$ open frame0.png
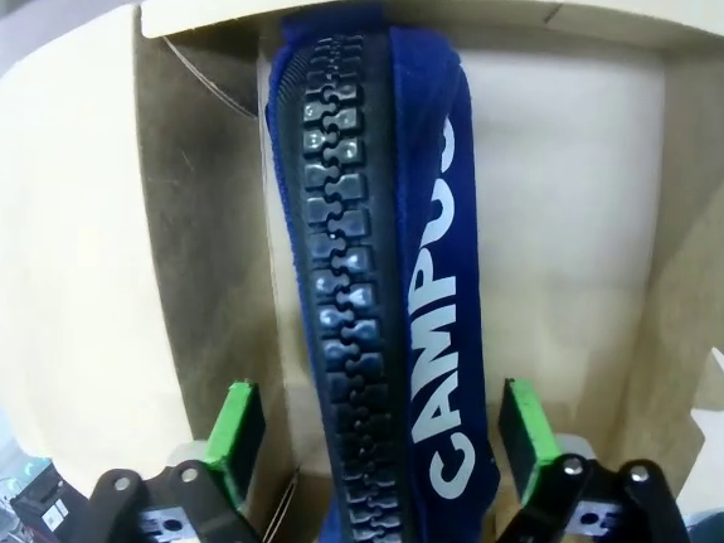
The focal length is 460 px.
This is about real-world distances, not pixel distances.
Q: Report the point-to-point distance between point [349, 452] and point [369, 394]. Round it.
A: 2cm
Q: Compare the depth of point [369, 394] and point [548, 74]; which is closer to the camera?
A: Point [369, 394]
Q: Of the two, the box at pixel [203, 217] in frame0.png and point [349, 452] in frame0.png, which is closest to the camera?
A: Point [349, 452] in frame0.png
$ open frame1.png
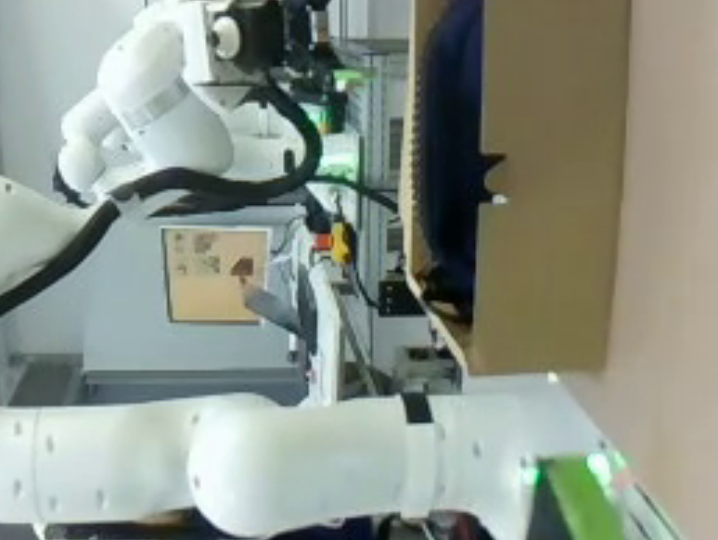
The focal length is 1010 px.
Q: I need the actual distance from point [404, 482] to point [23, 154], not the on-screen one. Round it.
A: 545cm
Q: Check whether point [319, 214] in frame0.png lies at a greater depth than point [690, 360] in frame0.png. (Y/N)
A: N
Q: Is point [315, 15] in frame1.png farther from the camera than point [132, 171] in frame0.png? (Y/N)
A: Y
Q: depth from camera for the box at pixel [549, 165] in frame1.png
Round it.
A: 56cm
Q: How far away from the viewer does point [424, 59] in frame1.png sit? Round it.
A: 70cm
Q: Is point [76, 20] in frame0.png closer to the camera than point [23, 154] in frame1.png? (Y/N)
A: Y
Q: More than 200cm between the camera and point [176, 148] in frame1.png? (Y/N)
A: N
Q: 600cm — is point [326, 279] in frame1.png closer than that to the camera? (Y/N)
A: Y
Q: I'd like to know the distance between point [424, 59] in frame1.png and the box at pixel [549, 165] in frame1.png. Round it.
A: 18cm
